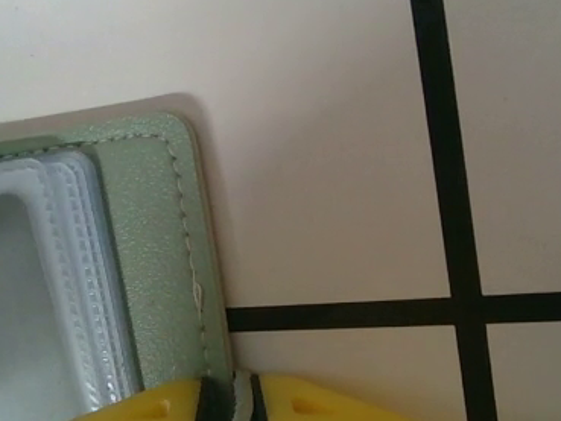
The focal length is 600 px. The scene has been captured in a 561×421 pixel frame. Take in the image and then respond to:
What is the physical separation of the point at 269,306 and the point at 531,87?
47mm

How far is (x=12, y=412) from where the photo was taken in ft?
0.34

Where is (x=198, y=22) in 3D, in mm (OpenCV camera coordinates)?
(-12, -27, 86)

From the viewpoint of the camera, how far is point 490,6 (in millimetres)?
76

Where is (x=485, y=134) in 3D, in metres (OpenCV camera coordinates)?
(0.026, -0.010, 0.080)

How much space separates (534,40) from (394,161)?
0.02 meters

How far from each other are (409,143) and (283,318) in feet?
0.11

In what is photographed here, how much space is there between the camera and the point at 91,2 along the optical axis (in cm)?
8.9

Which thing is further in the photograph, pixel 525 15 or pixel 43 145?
pixel 43 145

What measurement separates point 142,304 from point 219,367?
0.02m

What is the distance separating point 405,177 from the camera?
0.273 feet

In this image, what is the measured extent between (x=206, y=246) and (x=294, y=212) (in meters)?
0.01

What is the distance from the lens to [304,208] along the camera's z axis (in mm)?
88

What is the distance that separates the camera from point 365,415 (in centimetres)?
7.8

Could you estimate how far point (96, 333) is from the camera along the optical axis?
0.10 m

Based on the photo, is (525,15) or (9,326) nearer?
(525,15)

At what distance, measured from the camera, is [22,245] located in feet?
0.32

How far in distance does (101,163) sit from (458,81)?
5.4 centimetres

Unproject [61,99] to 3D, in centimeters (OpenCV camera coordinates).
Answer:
(-3.6, -1.8, 9.4)

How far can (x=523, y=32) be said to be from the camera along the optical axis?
2.98 inches

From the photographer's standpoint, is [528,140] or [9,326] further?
[9,326]
